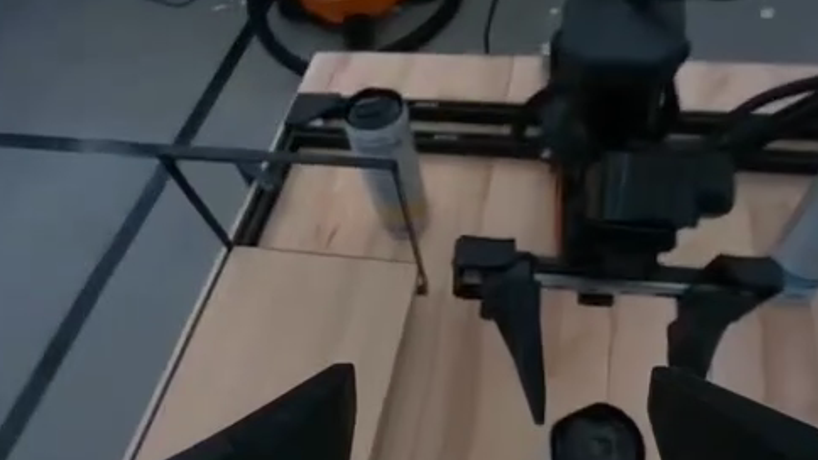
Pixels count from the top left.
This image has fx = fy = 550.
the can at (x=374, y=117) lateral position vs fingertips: Left by 9.2 centimetres
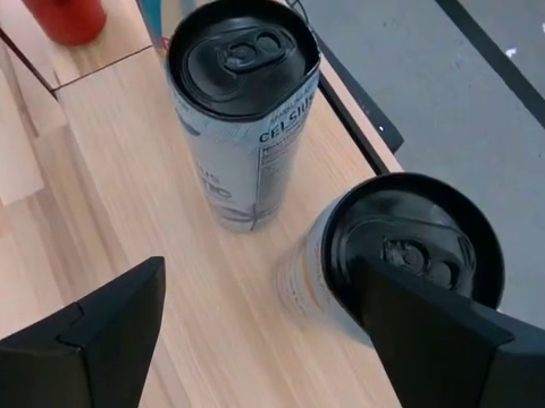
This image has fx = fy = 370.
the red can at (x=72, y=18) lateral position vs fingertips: Left by 15.8 centimetres
